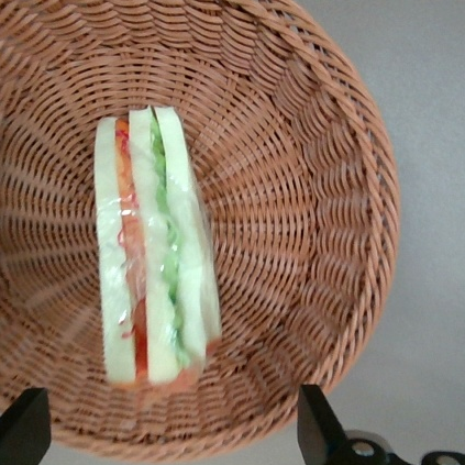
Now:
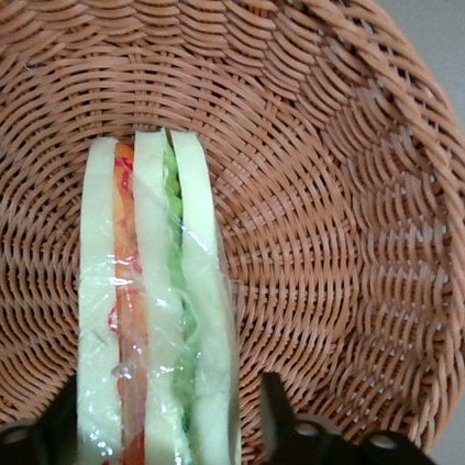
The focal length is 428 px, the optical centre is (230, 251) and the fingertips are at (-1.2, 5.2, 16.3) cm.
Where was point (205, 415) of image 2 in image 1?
[184, 291]
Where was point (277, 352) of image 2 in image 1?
[255, 275]
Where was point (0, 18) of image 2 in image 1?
[25, 36]
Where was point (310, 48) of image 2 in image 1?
[250, 35]
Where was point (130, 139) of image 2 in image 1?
[126, 116]
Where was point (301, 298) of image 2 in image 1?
[269, 230]
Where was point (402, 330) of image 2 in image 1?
[345, 245]
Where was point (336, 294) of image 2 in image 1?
[297, 225]
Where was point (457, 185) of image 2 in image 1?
[364, 126]
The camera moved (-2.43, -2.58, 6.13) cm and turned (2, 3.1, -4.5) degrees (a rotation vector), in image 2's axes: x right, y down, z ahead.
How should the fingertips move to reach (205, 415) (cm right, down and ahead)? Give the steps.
Match in image 1: (184, 291)
Lens distortion: small
Corrected for the turn = (184, 291) rotated by (-2, -3.1, 4.5) degrees = (157, 302)
Shift in y = 302 − 415 = -113 px
Pixels from centre = 302 − 251 = 51 px
Depth = (focal length × move down − pixels from centre × move ahead) ÷ shift = (428 × (-2.58) − 51 × 6.13) ÷ (-113) = (-1104.24 − 312.63) ÷ (-113) = -1416.87 ÷ (-113) = 12.5 cm
Right of the camera = (x − centre x) × depth ÷ focal length = (205 − 230) × 12.5 ÷ 428 = -0.7 cm
Down from the camera = (y − centre y) × depth ÷ focal length = (415 − 251) × 12.5 ÷ 428 = 4.8 cm
Offset = (right, down, depth) − fingertips = (-0.7, 4.8, 12.5) − (-1.2, 5.2, 16.3) = (0.5, -0.4, -3.8) cm
Would closing now pinch that exact spot? maybe
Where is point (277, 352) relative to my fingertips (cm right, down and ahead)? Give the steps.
Match in image 1: (255, 275)
Lens distortion: small
Corrected for the turn = (255, 275) rotated by (-2, -3.1, 4.5) degrees = (229, 291)
Shift in y = 291 − 352 = -61 px
Pixels from centre = 291 − 251 = 40 px
Depth = (focal length × move down − pixels from centre × move ahead) ÷ shift = (428 × (-2.58) − 40 × 6.13) ÷ (-61) = (-1104.24 − 245.2) ÷ (-61) = -1349.44 ÷ (-61) = 22.1 cm
Right of the camera = (x − centre x) × depth ÷ focal length = (277 − 230) × 22.1 ÷ 428 = 2.4 cm
Down from the camera = (y − centre y) × depth ÷ focal length = (352 − 251) × 22.1 ÷ 428 = 5.2 cm
Offset = (right, down, depth) − fingertips = (2.4, 5.2, 22.1) − (-1.2, 5.2, 16.3) = (3.6, 0.0, 5.8) cm
Would closing now pinch that exact spot? no
